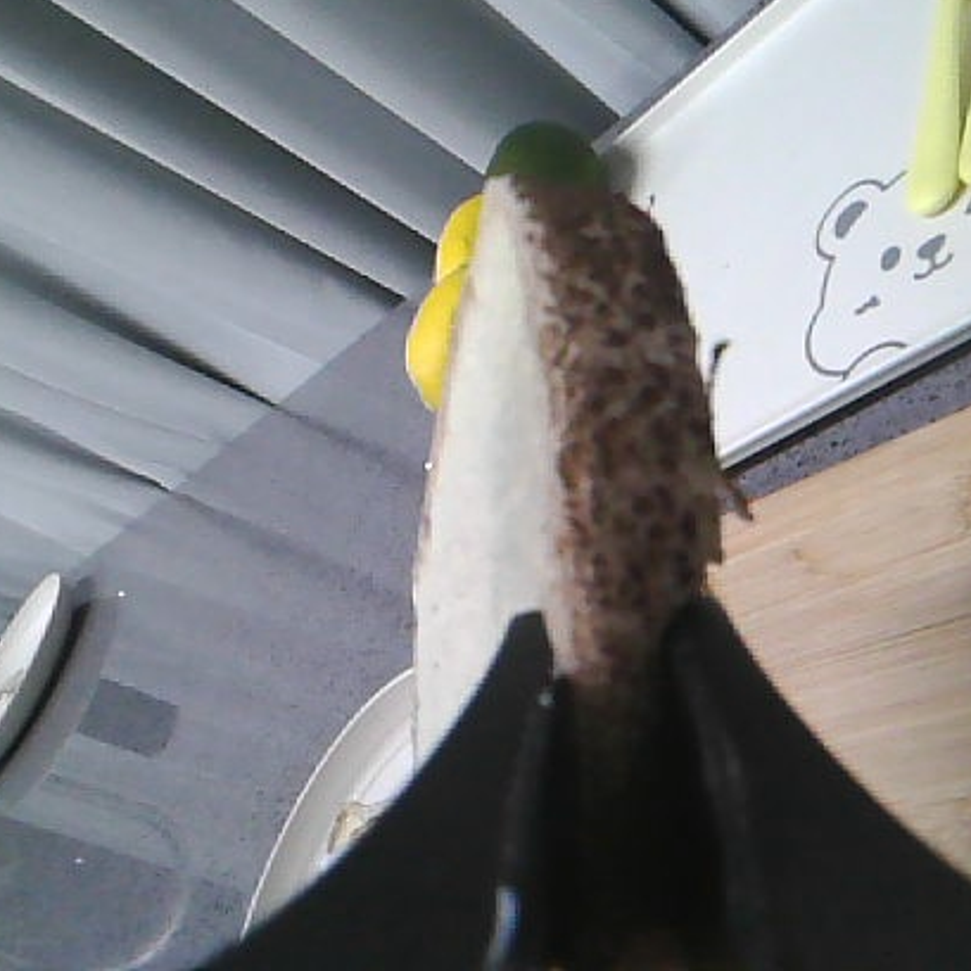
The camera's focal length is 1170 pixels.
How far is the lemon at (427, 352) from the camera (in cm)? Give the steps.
True size ≈ 6.2 cm
Endpoints: (419, 395), (442, 278)
Apparent size = √((442 - 419)² + (395 - 278)²) = 119 px
Depth = focal length × true size / apparent size = 1170 × 6.2 / 119 = 61.0 cm
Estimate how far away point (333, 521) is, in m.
0.713
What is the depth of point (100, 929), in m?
0.675
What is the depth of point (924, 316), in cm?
37.7
